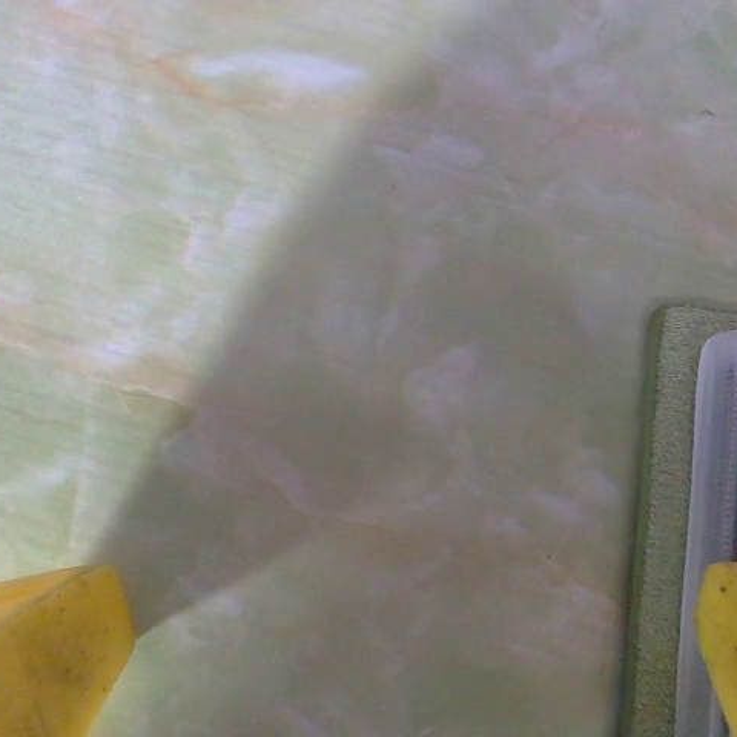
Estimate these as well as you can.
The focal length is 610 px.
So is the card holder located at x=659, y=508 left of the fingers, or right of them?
right

